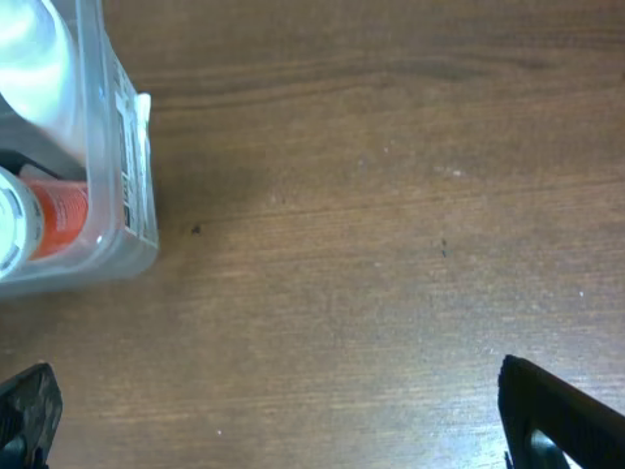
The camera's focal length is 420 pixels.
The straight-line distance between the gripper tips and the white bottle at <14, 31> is 14 cm.
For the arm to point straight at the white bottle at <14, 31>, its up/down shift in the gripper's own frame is 7 cm up.
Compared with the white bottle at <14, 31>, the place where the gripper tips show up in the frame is lower.
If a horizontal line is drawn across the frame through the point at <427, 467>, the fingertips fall above it.
